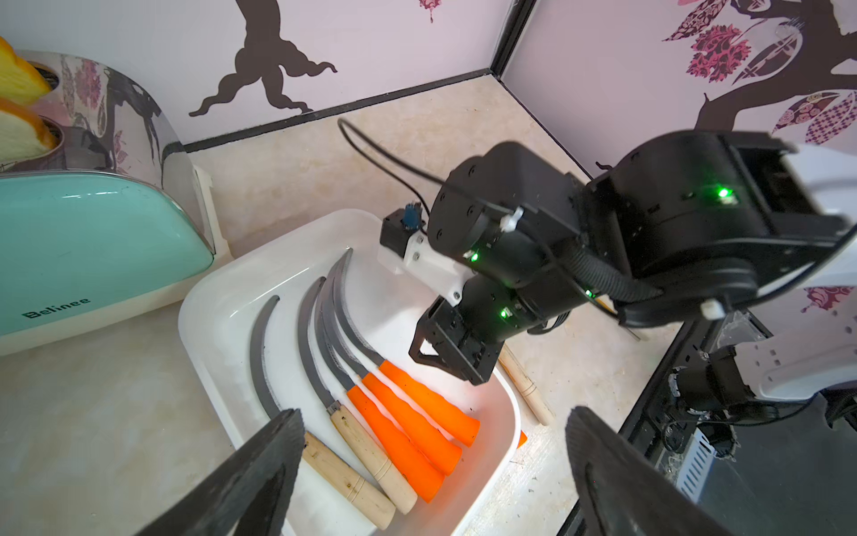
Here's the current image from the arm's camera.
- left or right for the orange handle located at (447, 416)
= right
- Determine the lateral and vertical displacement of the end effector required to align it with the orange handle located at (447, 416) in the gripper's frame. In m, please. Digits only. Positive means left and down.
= (-0.021, 0.249)
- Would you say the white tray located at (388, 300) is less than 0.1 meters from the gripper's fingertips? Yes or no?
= No
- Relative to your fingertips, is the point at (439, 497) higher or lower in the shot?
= Lower
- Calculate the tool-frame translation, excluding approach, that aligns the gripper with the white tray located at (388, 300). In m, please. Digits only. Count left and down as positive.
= (0.062, 0.162)
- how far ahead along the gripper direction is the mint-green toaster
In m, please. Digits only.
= 0.172
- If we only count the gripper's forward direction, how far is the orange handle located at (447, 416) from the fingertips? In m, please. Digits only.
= 0.188
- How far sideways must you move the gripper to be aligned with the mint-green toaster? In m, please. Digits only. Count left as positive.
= 0.269
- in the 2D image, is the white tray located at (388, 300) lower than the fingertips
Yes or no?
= No
